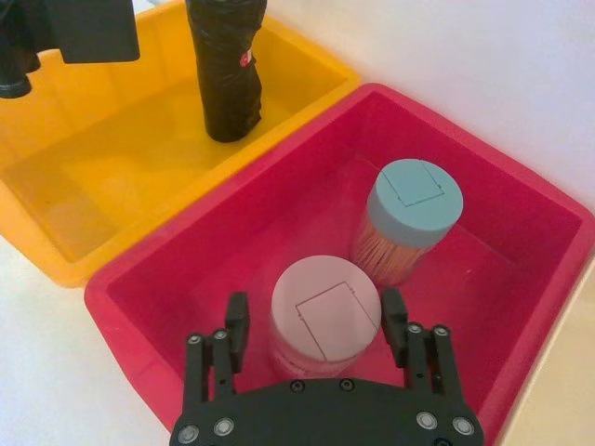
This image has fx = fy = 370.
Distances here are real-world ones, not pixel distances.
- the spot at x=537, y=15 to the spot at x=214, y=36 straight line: 18.9 cm
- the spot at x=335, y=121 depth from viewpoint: 24.8 cm
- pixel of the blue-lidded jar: x=414, y=210
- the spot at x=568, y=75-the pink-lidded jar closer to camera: the pink-lidded jar
